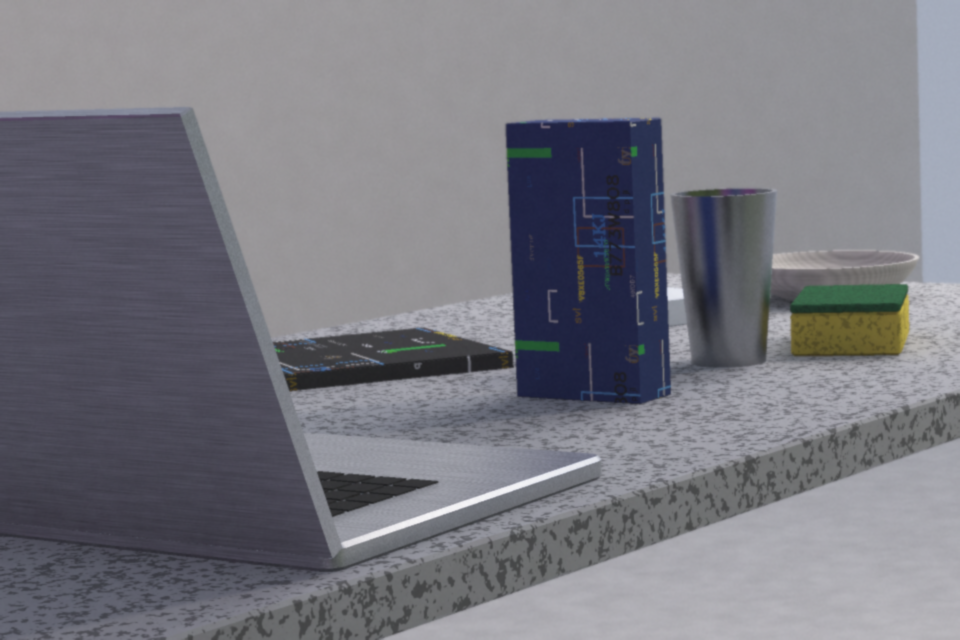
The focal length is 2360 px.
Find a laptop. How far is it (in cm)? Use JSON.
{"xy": [187, 374], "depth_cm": 99.9}
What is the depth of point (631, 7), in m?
6.081
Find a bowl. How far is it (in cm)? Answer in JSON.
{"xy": [797, 279], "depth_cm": 185.4}
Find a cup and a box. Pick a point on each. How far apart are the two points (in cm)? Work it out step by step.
Cup: at (726, 272), depth: about 155.0 cm
Box: at (589, 259), depth: about 143.6 cm
Offset across the image: about 9.5 cm
Depth offset = 155.0 - 143.6 = 11.4 cm
Straight-line distance = sqrt(offset across the image^2 + depth offset^2) = sqrt(9.5^2 + 11.4^2) = 14.8 cm
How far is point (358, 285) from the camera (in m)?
5.497
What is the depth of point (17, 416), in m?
1.073
